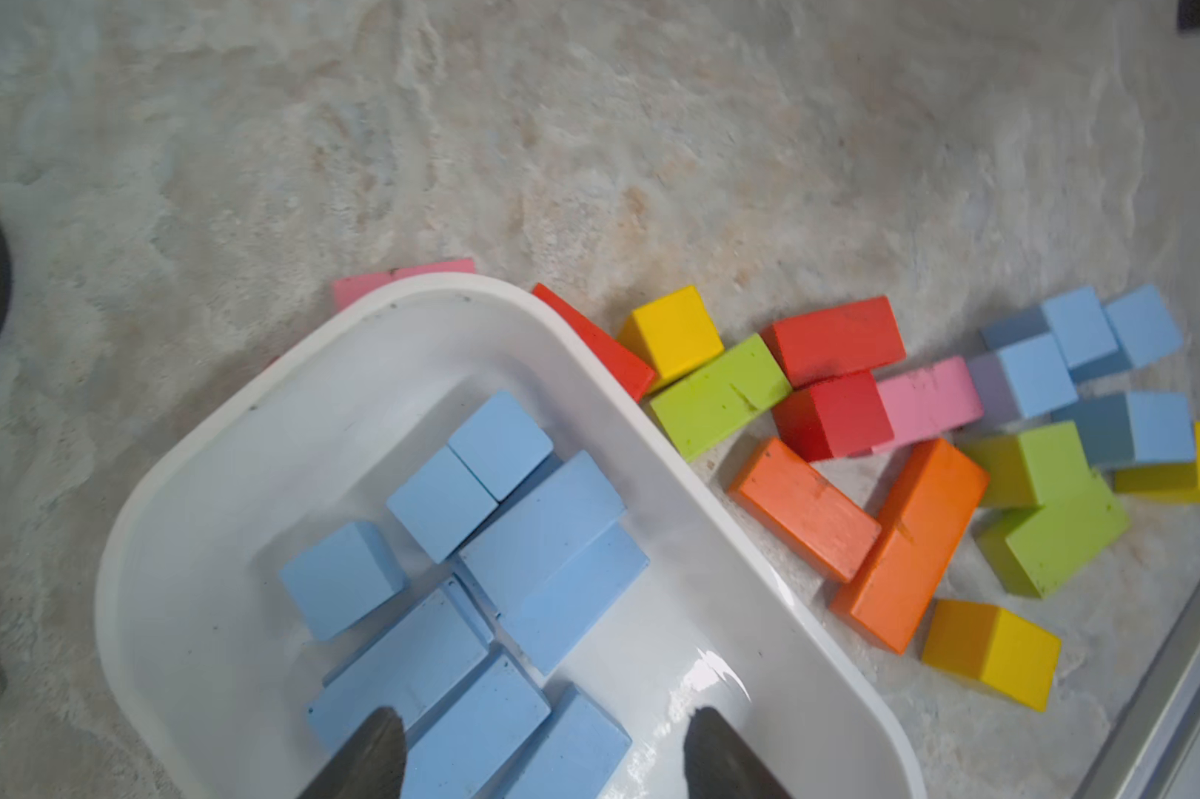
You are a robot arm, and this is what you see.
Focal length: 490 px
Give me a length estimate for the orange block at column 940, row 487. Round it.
3 inches
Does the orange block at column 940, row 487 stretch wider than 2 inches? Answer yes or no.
no
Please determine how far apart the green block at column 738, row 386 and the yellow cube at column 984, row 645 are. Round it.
5 inches
